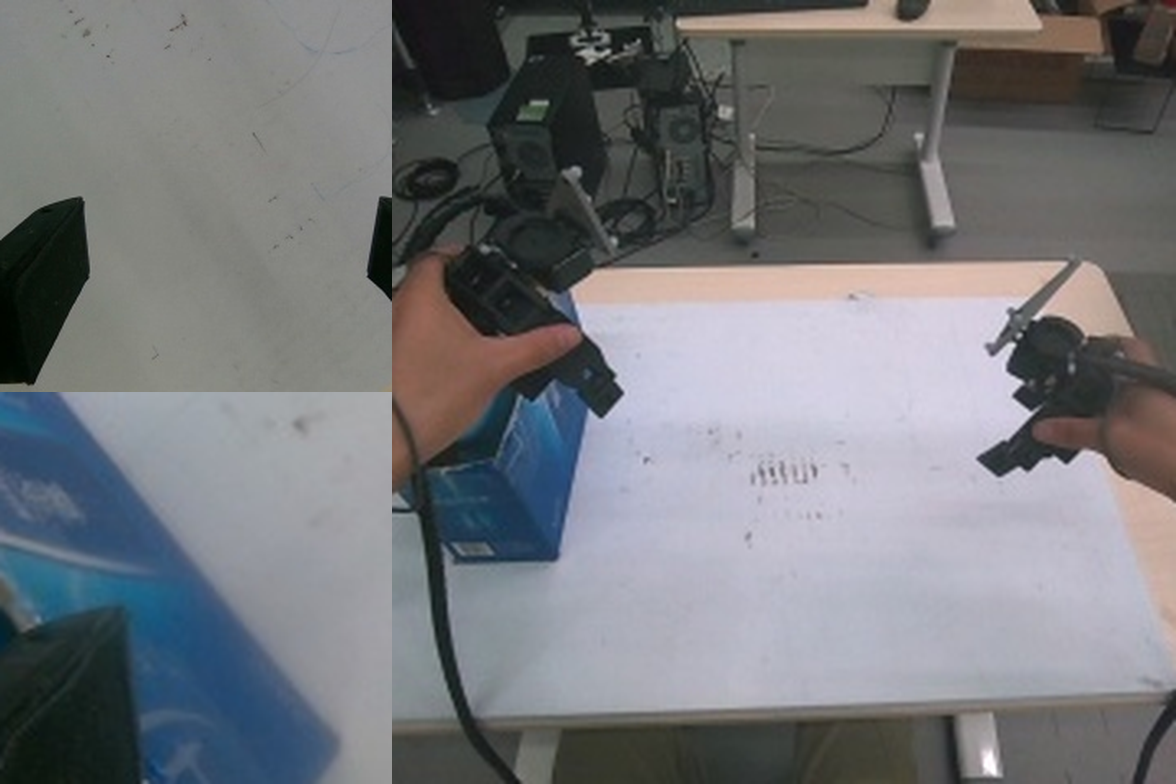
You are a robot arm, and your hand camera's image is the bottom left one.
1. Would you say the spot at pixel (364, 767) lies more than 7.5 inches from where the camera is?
yes
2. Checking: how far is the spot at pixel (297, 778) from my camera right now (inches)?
10.7 inches, roughly.
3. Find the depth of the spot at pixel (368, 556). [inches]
Approximately 13.3 inches.
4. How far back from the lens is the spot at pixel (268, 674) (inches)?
Close to 12.9 inches.
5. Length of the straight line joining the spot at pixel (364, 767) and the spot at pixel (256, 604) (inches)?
I'd say 3.3 inches.
